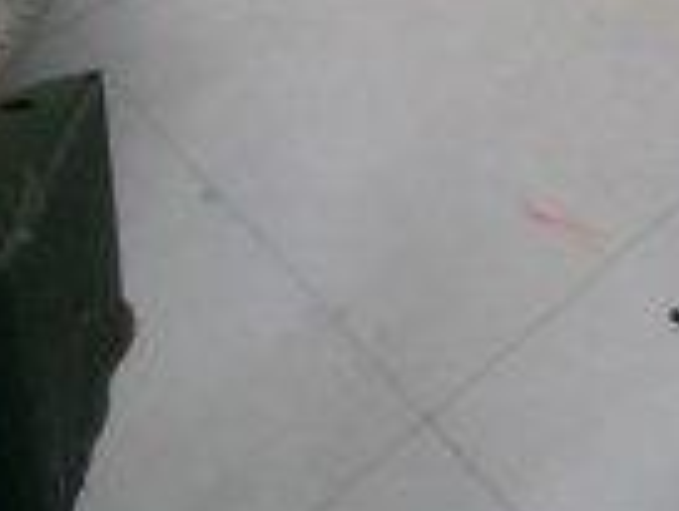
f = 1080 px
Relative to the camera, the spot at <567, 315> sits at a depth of 16.6 cm.
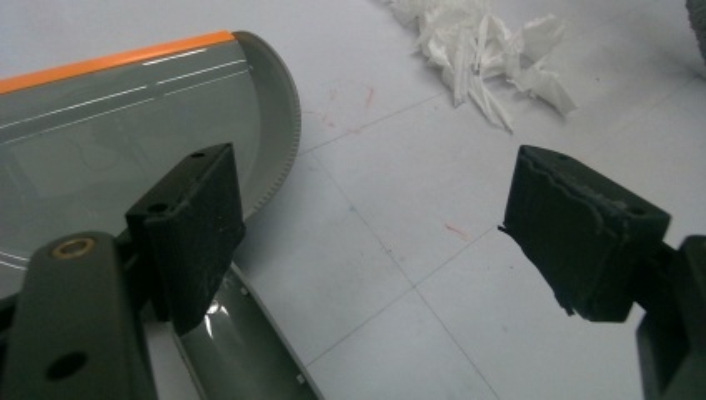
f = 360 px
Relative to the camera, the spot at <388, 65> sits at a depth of 25.3 cm.
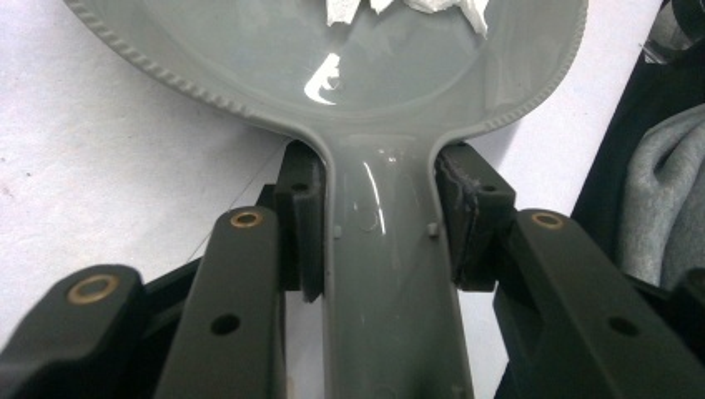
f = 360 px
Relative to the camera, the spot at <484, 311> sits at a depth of 12.5 cm.
